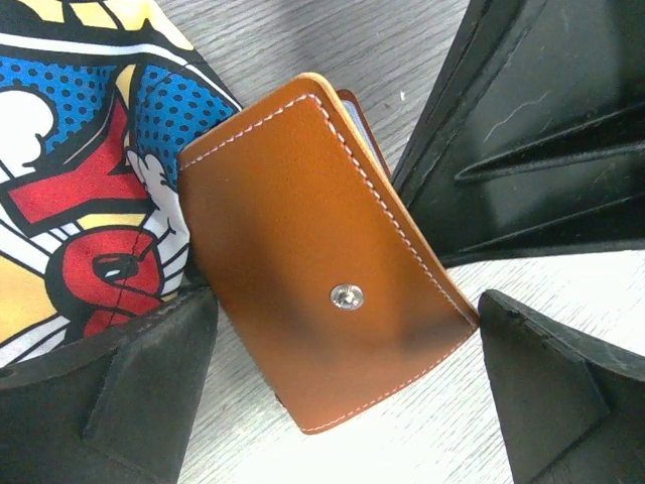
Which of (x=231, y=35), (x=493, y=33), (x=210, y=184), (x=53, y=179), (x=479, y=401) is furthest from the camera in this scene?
(x=479, y=401)

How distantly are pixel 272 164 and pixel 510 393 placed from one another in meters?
0.087

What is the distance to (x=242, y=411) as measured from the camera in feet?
0.523

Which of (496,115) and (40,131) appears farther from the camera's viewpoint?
(40,131)

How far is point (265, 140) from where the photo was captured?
99 millimetres

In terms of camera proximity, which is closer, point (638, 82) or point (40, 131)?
point (638, 82)

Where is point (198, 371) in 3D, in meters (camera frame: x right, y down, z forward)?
(-0.037, 0.039, 0.132)

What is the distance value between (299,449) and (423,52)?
6.60 inches

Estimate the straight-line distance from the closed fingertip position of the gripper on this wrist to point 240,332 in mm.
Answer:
38

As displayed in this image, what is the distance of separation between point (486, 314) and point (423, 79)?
0.102 metres

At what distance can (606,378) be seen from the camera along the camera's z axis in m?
0.070

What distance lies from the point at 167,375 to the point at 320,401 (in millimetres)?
49

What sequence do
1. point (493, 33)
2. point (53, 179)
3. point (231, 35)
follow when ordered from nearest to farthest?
point (493, 33), point (53, 179), point (231, 35)

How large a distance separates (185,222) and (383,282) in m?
0.055

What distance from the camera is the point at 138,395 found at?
0.319ft

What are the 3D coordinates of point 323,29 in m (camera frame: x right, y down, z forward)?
(0.000, -0.079, 0.163)

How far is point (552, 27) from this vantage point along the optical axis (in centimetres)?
7.0

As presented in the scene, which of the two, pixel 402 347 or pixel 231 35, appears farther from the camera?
pixel 231 35

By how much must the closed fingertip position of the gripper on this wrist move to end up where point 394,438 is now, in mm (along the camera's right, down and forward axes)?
(23, 65, 35)

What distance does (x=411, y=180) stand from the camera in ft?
0.308

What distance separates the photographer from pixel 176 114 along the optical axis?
12.0 centimetres

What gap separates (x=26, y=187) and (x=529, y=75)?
0.432 ft

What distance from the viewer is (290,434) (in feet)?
0.547

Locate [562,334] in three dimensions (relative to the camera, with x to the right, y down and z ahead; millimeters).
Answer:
(55, 21, 94)

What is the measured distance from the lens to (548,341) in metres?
0.091

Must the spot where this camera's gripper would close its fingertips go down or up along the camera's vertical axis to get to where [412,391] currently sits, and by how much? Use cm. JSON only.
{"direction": "down", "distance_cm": 4.6}

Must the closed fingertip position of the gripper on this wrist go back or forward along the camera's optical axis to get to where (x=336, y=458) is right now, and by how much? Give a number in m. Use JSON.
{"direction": "forward", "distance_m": 0.025}
